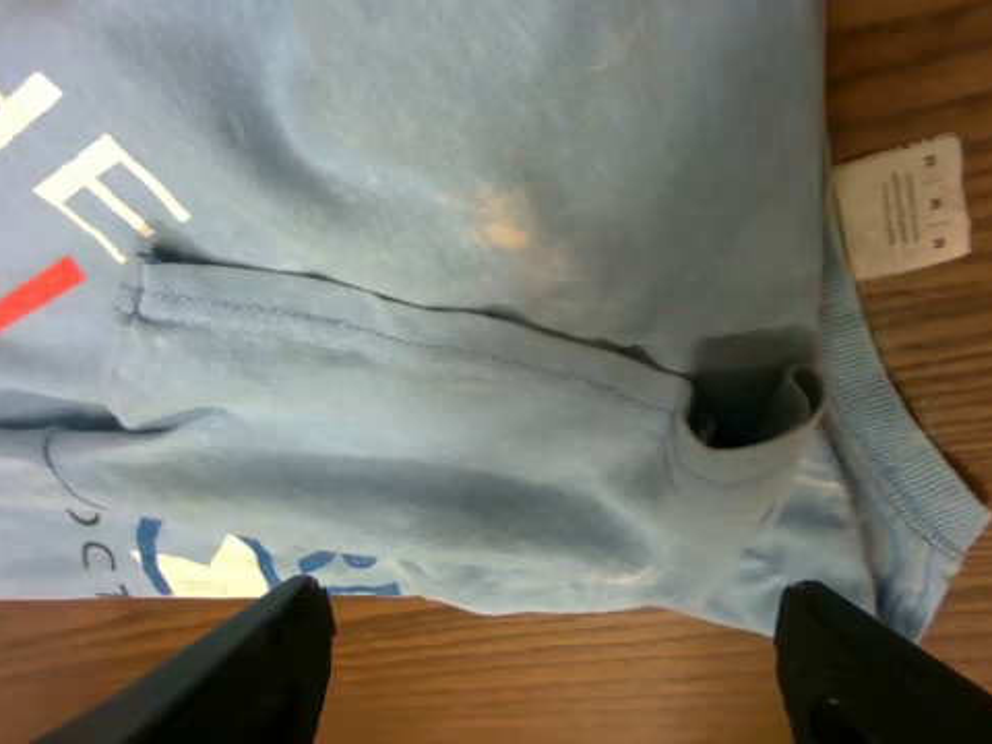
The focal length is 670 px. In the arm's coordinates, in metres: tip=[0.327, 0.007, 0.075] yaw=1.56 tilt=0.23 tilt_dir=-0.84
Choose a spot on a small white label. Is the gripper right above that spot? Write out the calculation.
Small white label: pixel (900, 187)
Where the gripper would land: (605, 358)
Gap right in the picture: about 0.056 m
Gap up in the picture: about 0.040 m
Picture right, in the arm's axes = (cos(yaw), sin(yaw)) = (cos(1.56), sin(1.56)) = (0.011, 1.000)
Picture up, in the arm's axes = (-sin(yaw), cos(yaw)) = (-1.000, 0.011)
Move = gap right * picture right + gap up * picture up = 0.056 * (0.011, 1.000) + 0.040 * (-1.000, 0.011) = (-0.039, 0.056) m
Goal = tip + move = (0.327, 0.007) + (-0.039, 0.056) = (0.288, 0.063) m
Length of the move = sqrt((-0.039)^2 + 0.056^2) = 0.068 m
Lined up (within 0.02 m)? 0.068 >= 0.02, so no
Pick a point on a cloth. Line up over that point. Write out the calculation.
Cloth: pixel (373, 267)
Where the gripper would land: (605, 358)
Gap right in the picture: about -0.052 m
Gap up in the picture: about 0.018 m
Picture right, in the arm's axes = (cos(yaw), sin(yaw)) = (cos(1.56), sin(1.56)) = (0.011, 1.000)
Picture up, in the arm's axes = (-sin(yaw), cos(yaw)) = (-1.000, 0.011)
Move = gap right * picture right + gap up * picture up = -0.052 * (0.011, 1.000) + 0.018 * (-1.000, 0.011) = (-0.019, -0.052) m
Goal = tip + move = (0.327, 0.007) + (-0.019, -0.052) = (0.308, -0.045) m
Length of the move = sqrt((-0.019)^2 + (-0.052)^2) = 0.055 m
Lined up before the move (within 0.02 m)? 0.055 >= 0.02, so no
